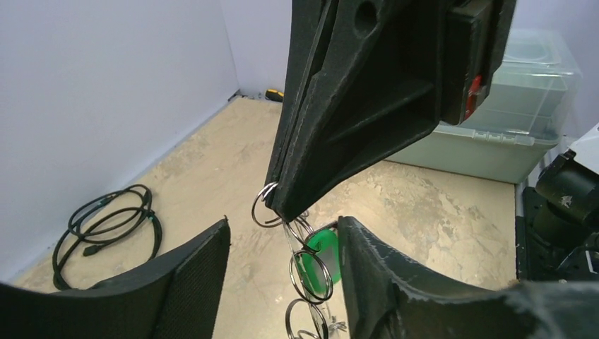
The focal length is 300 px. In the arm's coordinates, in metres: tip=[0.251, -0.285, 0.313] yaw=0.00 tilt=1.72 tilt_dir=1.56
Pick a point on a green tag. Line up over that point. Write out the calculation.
Green tag: pixel (326, 244)
Going straight down, the gripper lands at: (287, 221)
Offset right in the picture ≈ 0.018 m
Offset up in the picture ≈ -0.011 m
Picture right, in the arm's axes = (cos(yaw), sin(yaw)) = (cos(0.00), sin(0.00)) = (1.000, 0.000)
Picture up, in the arm's axes = (-sin(yaw), cos(yaw)) = (0.000, 1.000)
Move = offset right × picture right + offset up × picture up = 0.018 × (1.000, 0.000) + (-0.011) × (0.000, 1.000) = (0.018, -0.011) m
New position = tip + move = (0.251, -0.285) + (0.018, -0.011) = (0.269, -0.296) m
Length of the move = √(0.018² + (-0.011)²) = 0.021 m
Lined up before moving (within 0.02 m)? 0.021 ≥ 0.02, so no
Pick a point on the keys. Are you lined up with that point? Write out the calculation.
Keys: pixel (309, 273)
Going straight down, the gripper lands at: (287, 221)
Offset right in the picture ≈ 0.009 m
Offset up in the picture ≈ -0.022 m
Picture right, in the arm's axes = (cos(yaw), sin(yaw)) = (cos(0.00), sin(0.00)) = (1.000, 0.000)
Picture up, in the arm's axes = (-sin(yaw), cos(yaw)) = (0.000, 1.000)
Move = offset right × picture right + offset up × picture up = 0.009 × (1.000, 0.000) + (-0.022) × (0.000, 1.000) = (0.009, -0.022) m
New position = tip + move = (0.251, -0.285) + (0.009, -0.022) = (0.260, -0.307) m
Length of the move = √(0.009² + (-0.022)²) = 0.024 m
Lined up (within 0.02 m)? 0.024 ≥ 0.02, so no
